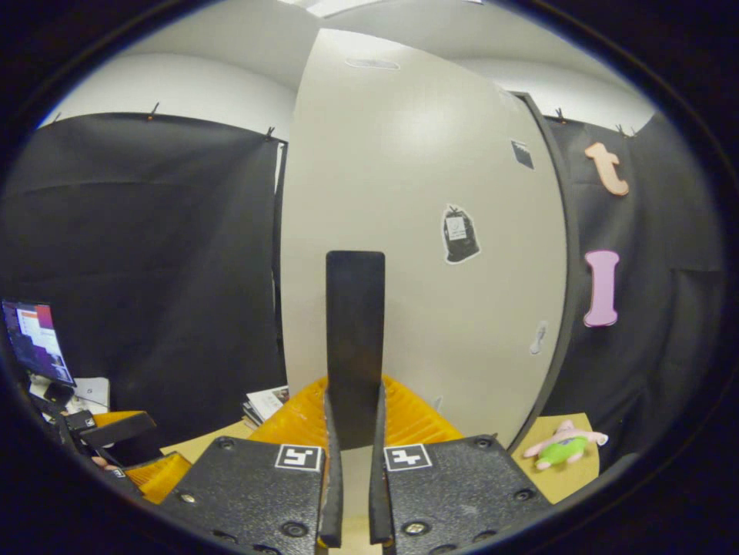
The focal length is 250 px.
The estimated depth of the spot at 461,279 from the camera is 0.165 m.
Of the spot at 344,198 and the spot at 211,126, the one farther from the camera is the spot at 211,126.
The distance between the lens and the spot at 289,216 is 0.150 m.
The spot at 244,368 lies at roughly 0.806 m from the camera.
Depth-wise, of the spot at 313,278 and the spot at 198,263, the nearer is the spot at 313,278.
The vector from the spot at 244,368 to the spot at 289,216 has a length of 0.902 m.
